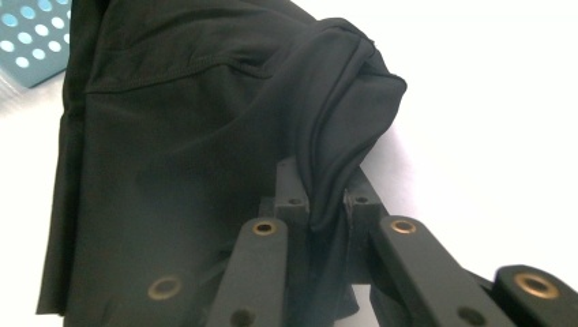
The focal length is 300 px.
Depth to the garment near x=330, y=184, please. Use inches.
3.5 in

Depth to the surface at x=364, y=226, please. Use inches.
3.0 in

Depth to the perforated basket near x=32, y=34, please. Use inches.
10.3 in

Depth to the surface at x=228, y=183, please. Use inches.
5.2 in

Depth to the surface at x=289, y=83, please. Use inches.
4.8 in

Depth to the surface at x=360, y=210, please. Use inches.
3.0 in

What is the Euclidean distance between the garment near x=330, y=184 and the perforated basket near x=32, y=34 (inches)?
12.6 in

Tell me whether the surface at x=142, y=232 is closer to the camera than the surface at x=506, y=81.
yes

